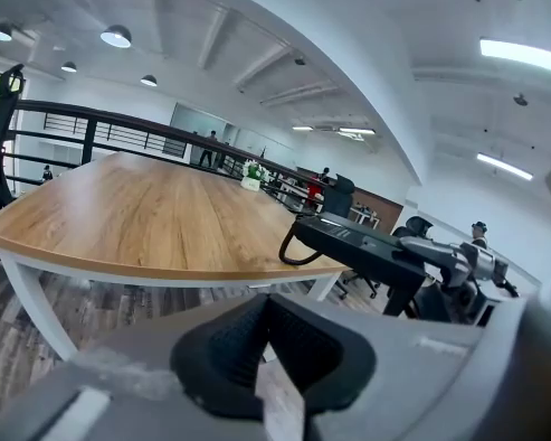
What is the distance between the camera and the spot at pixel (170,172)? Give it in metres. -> 0.731 m.
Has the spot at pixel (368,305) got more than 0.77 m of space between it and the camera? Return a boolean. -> true
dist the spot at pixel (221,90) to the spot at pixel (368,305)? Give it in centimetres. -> roughly 641.3 cm
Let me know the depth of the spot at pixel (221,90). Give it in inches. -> Somewhere near 170.7 in.
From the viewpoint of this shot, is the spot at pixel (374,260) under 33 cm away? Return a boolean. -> true
